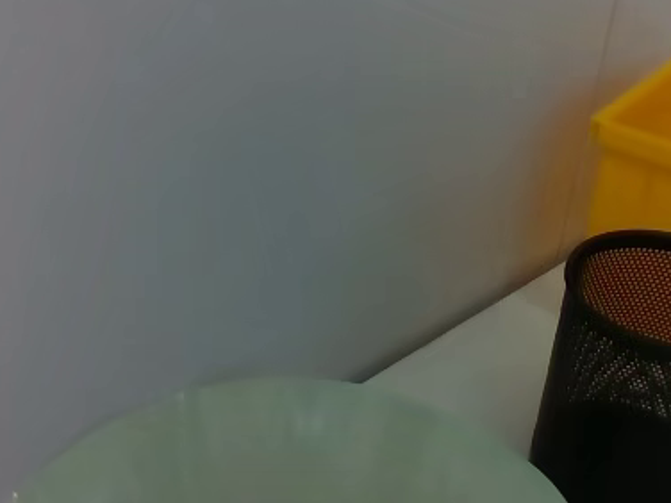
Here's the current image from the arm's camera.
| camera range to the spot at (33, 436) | 15.5 inches. |
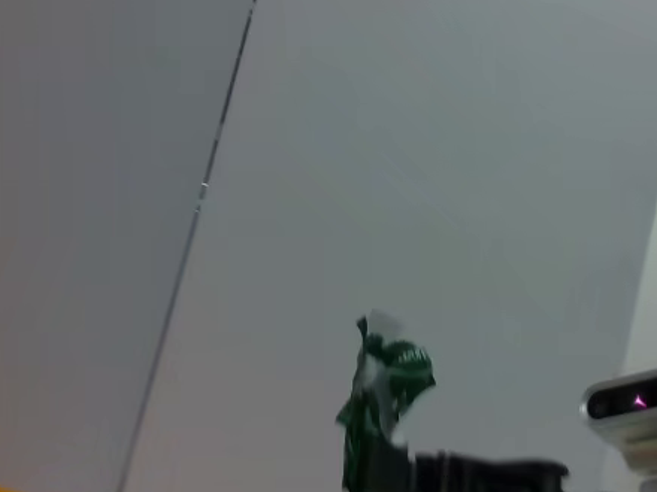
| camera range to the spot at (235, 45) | 33.7 inches. |
